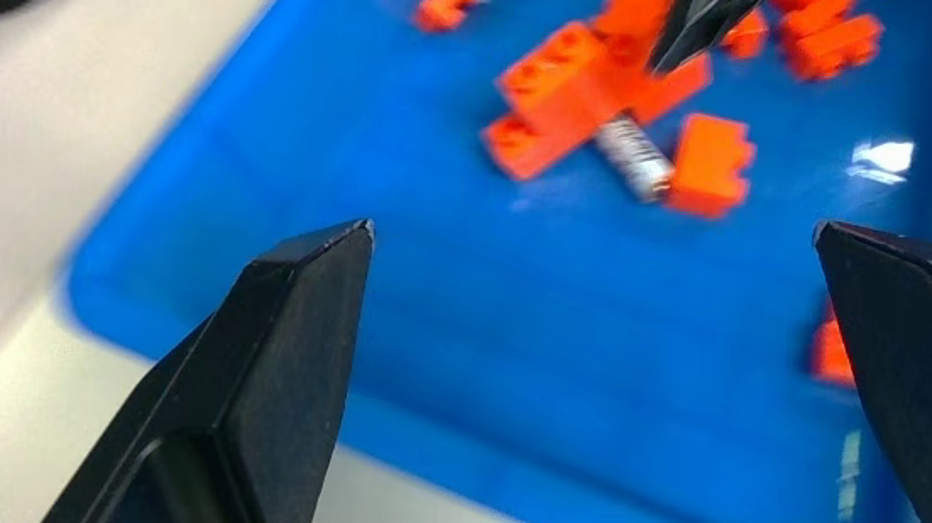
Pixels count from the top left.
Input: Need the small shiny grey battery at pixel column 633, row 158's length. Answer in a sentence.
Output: My estimate is 3.0 centimetres.
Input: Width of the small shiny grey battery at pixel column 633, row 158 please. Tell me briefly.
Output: roughly 1.4 centimetres
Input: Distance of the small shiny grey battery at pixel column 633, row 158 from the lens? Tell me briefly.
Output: Somewhere near 21.8 centimetres.
